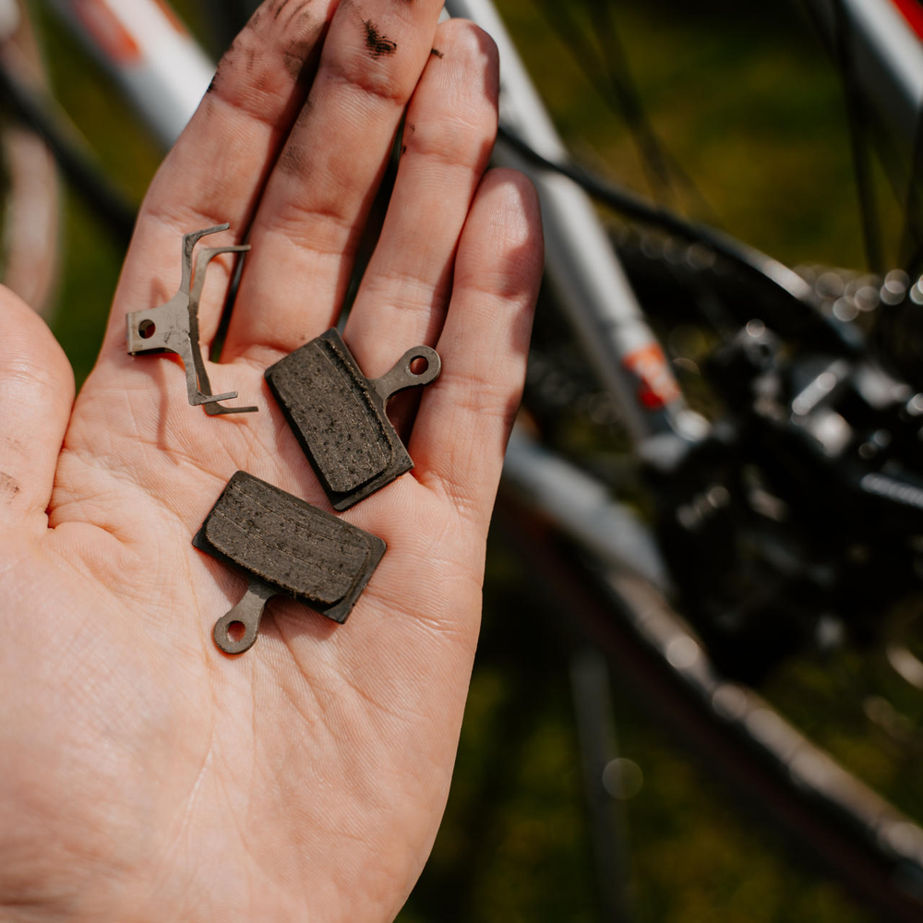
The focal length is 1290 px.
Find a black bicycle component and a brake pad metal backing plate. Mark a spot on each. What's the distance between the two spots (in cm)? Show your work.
Black bicycle component: at (347, 414), depth ≈ 21.3 cm
Brake pad metal backing plate: at (287, 550), depth ≈ 20.6 cm
Gap in the image plane ≈ 2.4 cm
Depth gap = 21.3 − 20.6 = 0.7 cm
Distance = √(gap in the image plane² + depth gap²) = √(2.4² + 0.7²) = 2.5 cm
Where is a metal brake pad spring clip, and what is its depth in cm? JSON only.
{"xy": [185, 324], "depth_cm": 21.0}
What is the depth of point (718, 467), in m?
0.221
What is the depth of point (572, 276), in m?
0.234
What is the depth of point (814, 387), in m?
0.205
